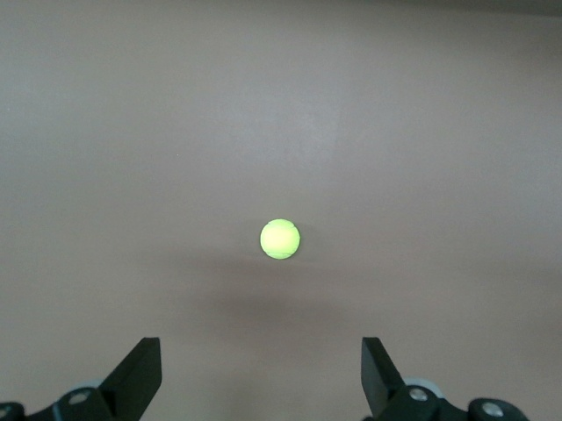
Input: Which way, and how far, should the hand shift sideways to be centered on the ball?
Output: right: 0.3 centimetres
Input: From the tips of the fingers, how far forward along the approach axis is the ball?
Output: 38.4 centimetres
